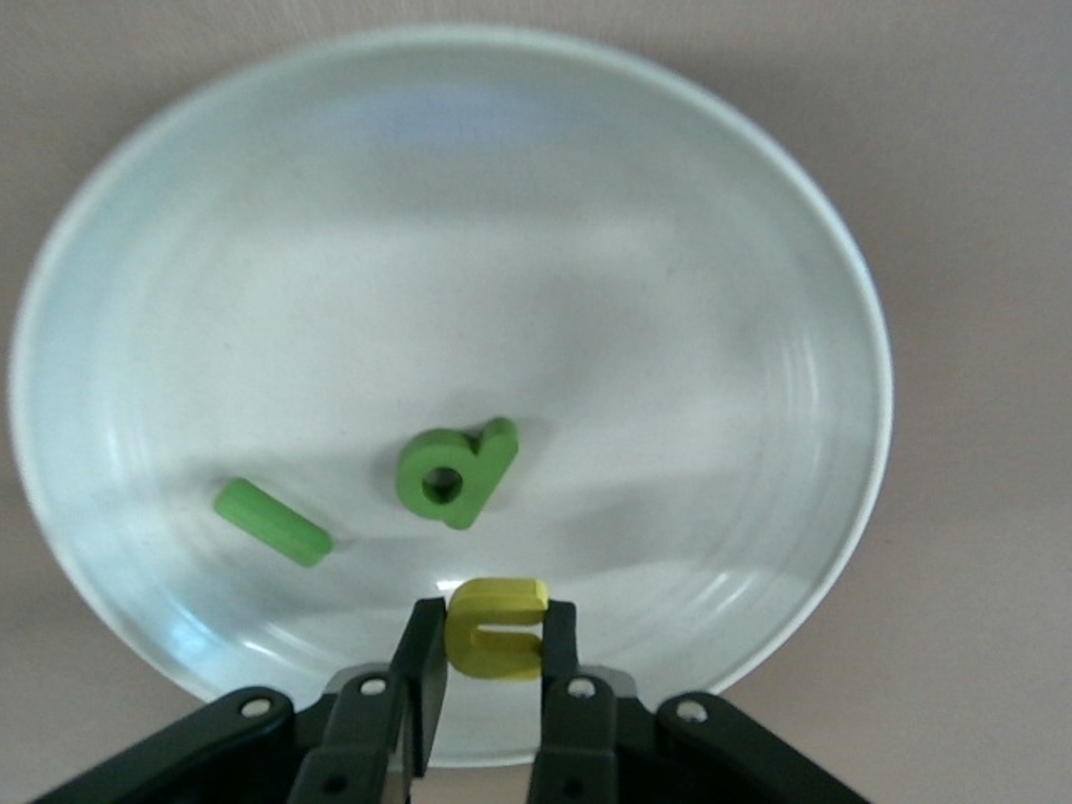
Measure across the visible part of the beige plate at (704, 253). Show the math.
Physical size ~ 18.6 cm
Edge pixels: (10, 365), (891, 365)
Size in the image = 891 - 10 = 881 px
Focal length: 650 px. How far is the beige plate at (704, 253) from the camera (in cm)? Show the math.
Depth = focal length * physical size / size in the image = 650 * 18.6 / 881 = 13.7 cm
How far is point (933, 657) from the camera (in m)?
0.227
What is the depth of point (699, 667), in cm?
19.2
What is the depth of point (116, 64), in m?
0.128
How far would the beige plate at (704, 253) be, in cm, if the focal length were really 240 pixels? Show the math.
Depth = focal length * physical size / size in the image = 240 * 18.6 / 881 = 5.1 cm
